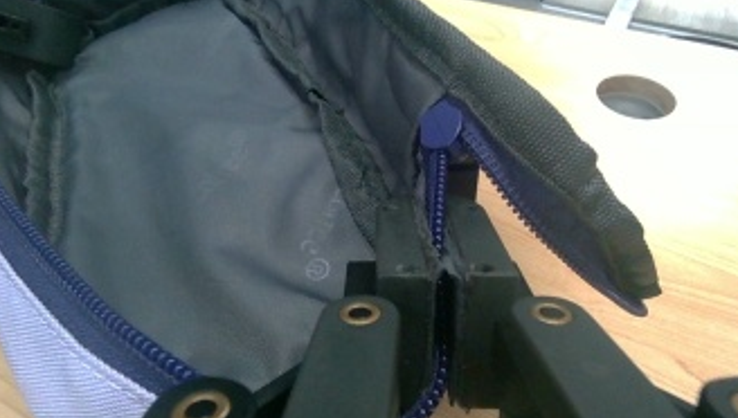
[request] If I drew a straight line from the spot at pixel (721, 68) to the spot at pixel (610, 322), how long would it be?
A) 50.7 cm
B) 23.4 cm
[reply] B)
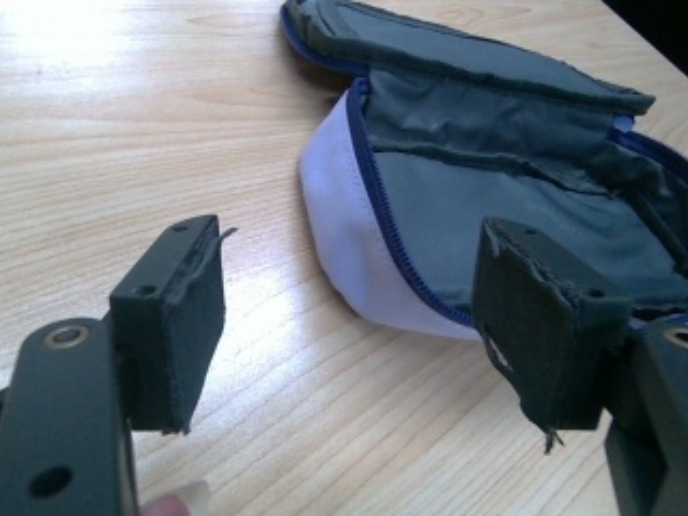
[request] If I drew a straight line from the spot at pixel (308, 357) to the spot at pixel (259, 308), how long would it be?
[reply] 2.6 cm
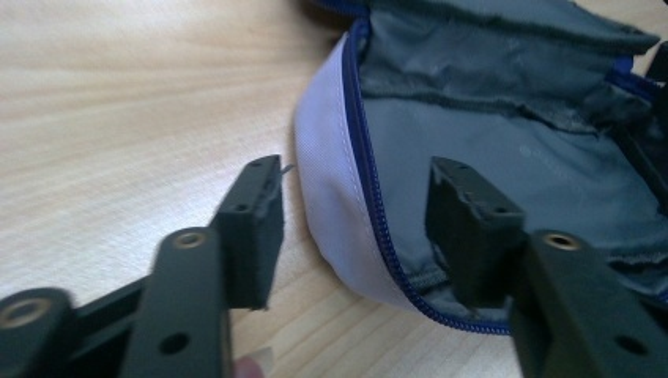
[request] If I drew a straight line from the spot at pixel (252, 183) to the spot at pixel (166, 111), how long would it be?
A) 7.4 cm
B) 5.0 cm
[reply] A)
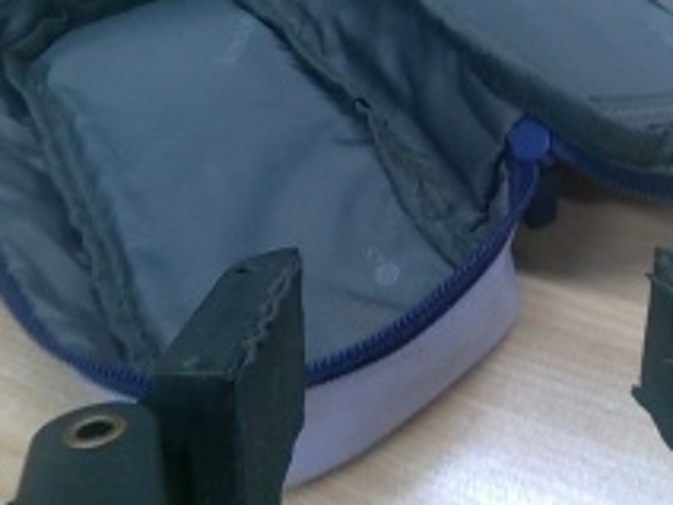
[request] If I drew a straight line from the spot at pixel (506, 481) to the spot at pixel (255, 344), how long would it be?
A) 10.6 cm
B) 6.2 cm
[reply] A)
